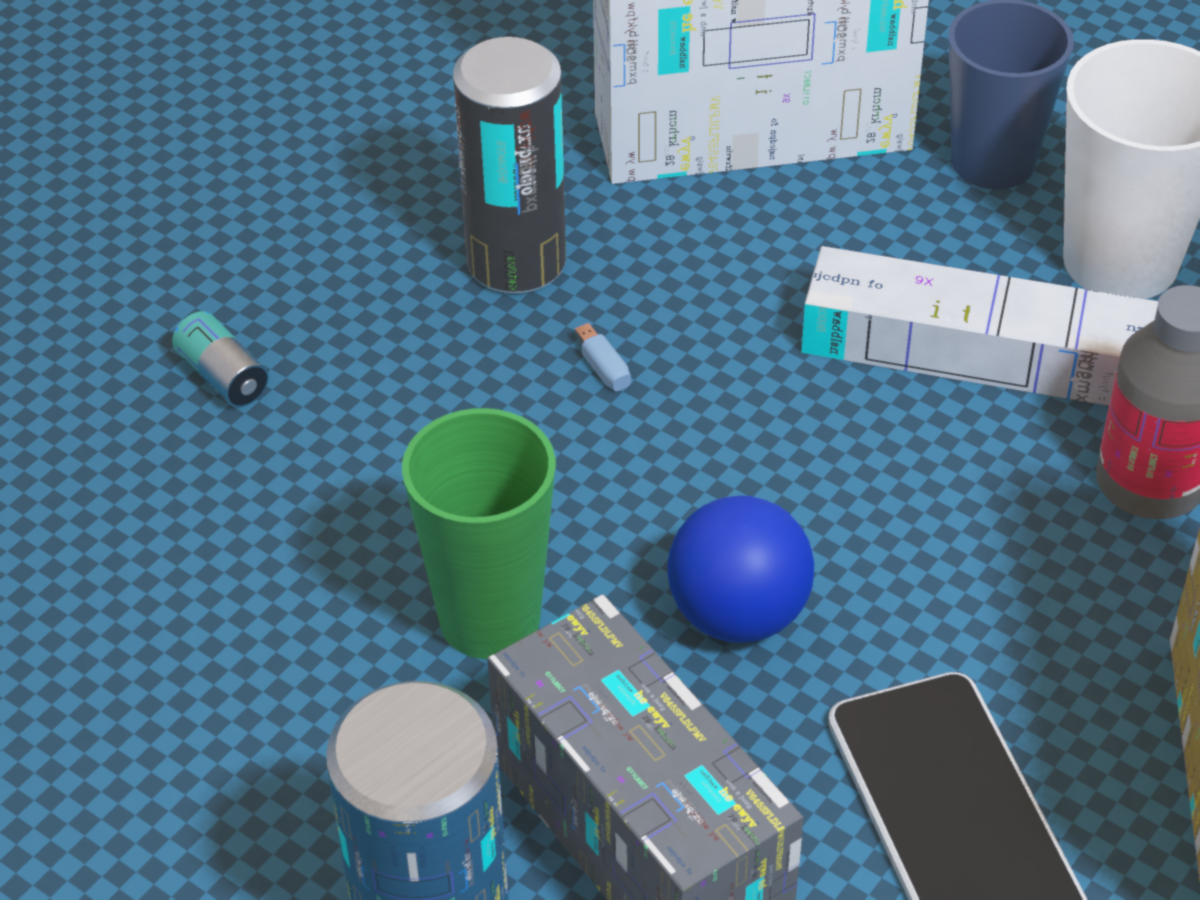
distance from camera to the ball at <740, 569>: 42 in
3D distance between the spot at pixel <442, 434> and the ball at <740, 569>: 6 in
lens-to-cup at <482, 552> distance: 41 in
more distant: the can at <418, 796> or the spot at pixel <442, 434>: the spot at pixel <442, 434>
